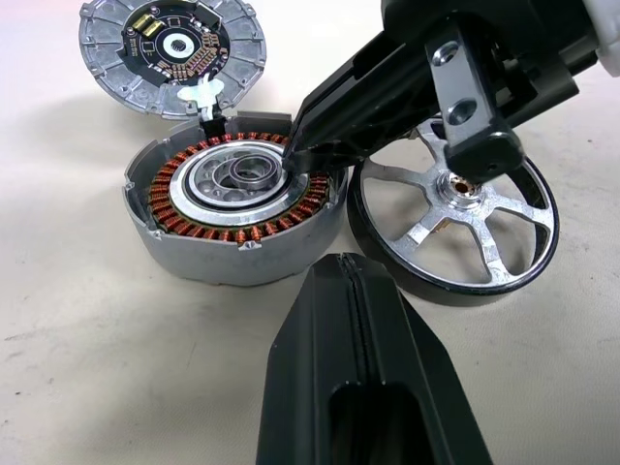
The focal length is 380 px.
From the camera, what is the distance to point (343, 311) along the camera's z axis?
68 mm

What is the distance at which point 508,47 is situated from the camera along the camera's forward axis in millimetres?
90

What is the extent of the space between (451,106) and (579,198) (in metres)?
0.14

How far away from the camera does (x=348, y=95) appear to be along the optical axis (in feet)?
0.39

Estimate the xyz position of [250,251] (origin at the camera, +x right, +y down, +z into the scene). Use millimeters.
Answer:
(-21, 6, 129)

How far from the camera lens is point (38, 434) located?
111 mm

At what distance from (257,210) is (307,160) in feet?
0.09

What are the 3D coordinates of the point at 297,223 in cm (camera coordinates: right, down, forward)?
(-0.5, -0.4, 14.5)

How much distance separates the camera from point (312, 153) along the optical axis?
0.14 metres

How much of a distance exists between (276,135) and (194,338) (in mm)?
102

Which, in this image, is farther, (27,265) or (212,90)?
(212,90)

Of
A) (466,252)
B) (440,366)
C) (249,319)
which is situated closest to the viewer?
(440,366)

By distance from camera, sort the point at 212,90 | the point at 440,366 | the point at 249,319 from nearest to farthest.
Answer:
the point at 440,366, the point at 249,319, the point at 212,90

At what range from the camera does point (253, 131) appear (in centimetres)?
19.0

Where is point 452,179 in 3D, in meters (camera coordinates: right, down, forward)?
(0.056, -0.022, 0.150)

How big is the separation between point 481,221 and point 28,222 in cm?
19.7

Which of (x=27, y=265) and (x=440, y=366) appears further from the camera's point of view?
(x=27, y=265)

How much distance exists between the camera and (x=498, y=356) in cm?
12.9

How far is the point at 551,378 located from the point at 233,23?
0.21m

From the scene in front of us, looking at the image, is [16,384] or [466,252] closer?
[16,384]

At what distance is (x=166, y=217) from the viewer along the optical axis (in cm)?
14.7

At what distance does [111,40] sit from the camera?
0.18 m
